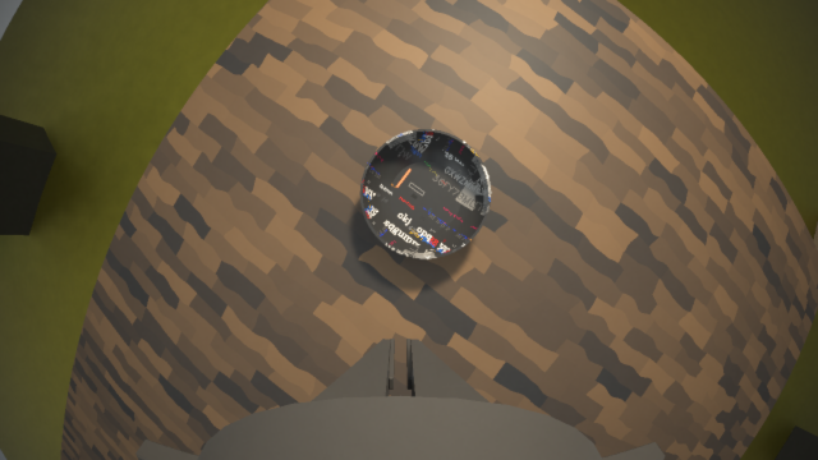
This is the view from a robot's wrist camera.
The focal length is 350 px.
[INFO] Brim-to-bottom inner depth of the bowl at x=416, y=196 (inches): 1.0
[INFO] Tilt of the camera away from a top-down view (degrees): 3
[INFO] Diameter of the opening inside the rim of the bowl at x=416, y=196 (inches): 3.2
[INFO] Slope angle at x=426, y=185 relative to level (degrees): 0
